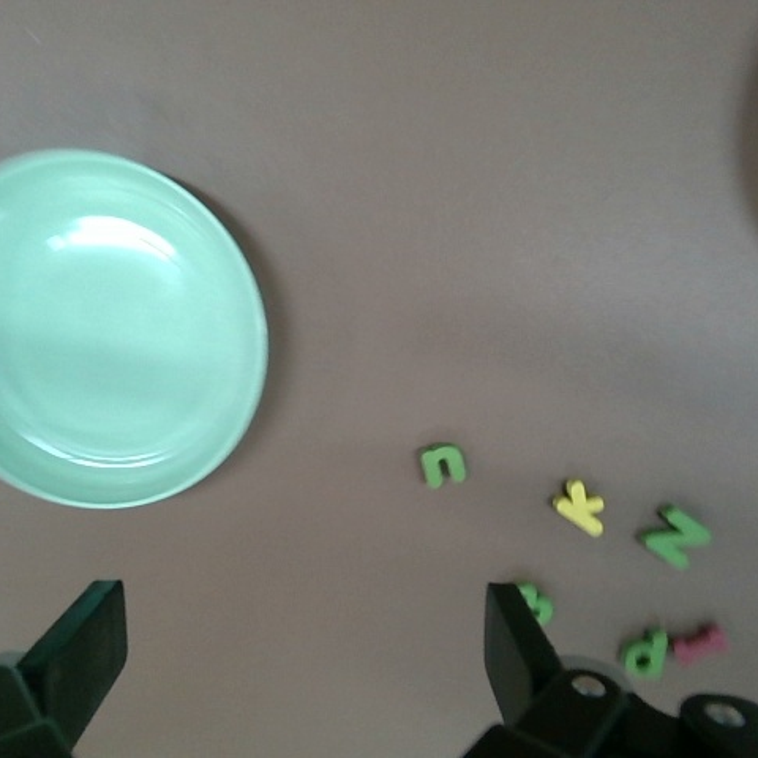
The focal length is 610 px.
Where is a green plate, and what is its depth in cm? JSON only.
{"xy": [87, 330], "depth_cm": 35.9}
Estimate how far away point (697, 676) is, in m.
0.405
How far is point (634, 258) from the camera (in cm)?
34.8
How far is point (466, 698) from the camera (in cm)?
41.2
